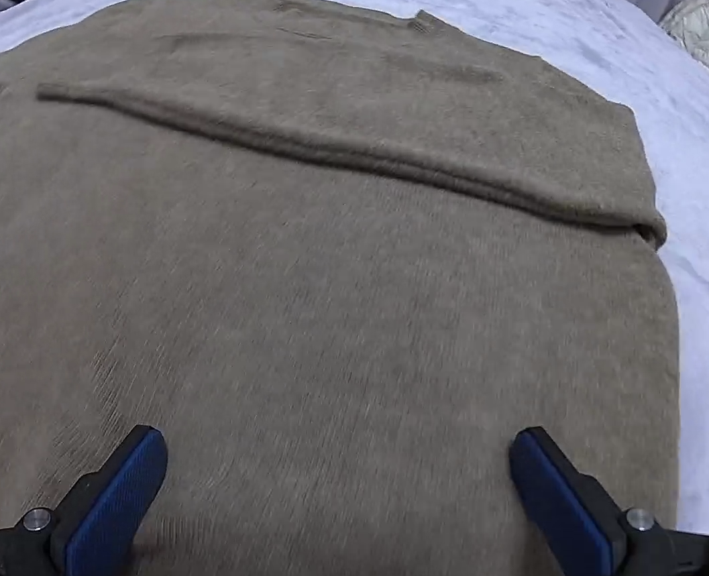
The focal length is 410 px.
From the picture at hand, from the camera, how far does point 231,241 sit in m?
0.132

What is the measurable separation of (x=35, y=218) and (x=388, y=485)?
0.536 ft

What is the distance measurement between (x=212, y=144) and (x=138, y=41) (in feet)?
0.476

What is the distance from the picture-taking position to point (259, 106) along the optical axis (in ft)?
0.558

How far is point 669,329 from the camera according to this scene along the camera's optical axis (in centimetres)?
13.0

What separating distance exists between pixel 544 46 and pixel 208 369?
388 millimetres

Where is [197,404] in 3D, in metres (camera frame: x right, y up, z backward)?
(-0.041, -0.030, -0.099)

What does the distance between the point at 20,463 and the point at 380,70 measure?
0.241 metres

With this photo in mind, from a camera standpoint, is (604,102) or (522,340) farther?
(604,102)

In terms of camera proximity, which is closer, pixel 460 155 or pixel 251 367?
pixel 251 367

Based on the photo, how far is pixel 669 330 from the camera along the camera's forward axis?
5.09 inches

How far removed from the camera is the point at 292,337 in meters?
0.114

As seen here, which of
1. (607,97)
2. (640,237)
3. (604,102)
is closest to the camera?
(640,237)

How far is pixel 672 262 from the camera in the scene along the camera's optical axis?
0.542 ft

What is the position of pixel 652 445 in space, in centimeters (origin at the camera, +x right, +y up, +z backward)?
(10.0, -5.0, -10.3)

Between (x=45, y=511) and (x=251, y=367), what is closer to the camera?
(x=45, y=511)

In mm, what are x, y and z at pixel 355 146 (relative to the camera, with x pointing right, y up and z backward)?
(1, 55, -155)

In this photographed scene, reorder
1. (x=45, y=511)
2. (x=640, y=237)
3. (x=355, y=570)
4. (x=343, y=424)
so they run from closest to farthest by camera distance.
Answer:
1. (x=45, y=511)
2. (x=355, y=570)
3. (x=343, y=424)
4. (x=640, y=237)

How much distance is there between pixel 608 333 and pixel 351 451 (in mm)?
99

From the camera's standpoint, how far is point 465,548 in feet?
0.277

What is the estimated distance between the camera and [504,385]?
0.365 ft

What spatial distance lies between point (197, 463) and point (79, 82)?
224mm

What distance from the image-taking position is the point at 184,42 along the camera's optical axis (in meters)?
0.214
